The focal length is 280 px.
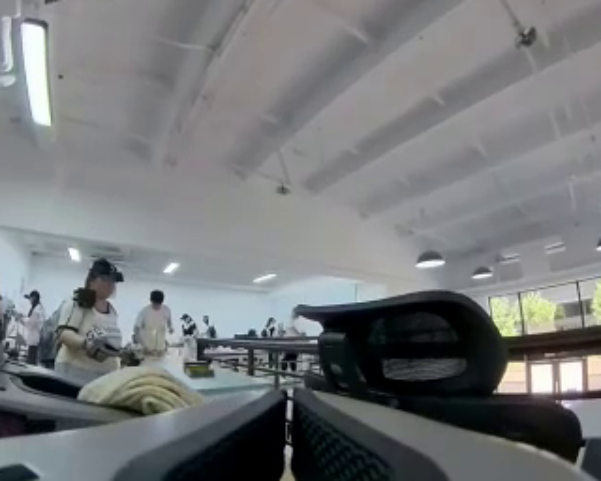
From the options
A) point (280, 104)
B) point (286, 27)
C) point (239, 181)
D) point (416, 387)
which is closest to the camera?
point (416, 387)

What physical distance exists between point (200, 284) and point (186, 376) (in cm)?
340.7

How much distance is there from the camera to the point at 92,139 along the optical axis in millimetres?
3176

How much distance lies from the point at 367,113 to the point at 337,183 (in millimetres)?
1469

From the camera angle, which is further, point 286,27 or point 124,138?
point 124,138

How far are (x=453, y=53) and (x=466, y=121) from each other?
3.617ft

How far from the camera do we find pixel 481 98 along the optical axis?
284.6 cm

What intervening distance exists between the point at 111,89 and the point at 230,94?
4.333 ft

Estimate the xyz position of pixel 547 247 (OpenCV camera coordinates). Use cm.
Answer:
(517.3, 8.3, 486.0)

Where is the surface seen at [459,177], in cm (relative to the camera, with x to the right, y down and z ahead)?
(251.7, -101.6, 413.9)

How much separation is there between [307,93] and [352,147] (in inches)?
48.06

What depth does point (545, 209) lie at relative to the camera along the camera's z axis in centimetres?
450.1

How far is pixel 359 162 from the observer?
4.20 metres

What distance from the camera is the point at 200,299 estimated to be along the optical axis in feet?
16.74

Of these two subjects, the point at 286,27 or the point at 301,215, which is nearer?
the point at 286,27

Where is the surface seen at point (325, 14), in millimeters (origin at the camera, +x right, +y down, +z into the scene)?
(233, -2033, 2172)

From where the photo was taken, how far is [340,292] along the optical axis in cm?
602.7

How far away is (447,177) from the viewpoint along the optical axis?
425.9 centimetres

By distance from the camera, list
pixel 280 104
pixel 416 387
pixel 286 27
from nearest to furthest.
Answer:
pixel 416 387 → pixel 286 27 → pixel 280 104

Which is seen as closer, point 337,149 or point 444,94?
point 444,94

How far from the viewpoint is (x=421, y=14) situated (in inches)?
82.41

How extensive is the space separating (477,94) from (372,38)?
4.859 feet

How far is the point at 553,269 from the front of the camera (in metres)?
4.75
